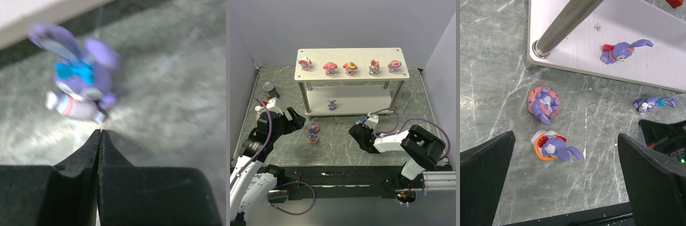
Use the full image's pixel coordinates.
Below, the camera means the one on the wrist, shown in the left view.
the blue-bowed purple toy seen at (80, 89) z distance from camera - 112 mm
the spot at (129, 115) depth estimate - 150 mm
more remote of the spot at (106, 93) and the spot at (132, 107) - The spot at (132, 107)
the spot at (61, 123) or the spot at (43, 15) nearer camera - The spot at (43, 15)
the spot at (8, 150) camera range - 171 mm
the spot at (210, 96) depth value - 139 mm
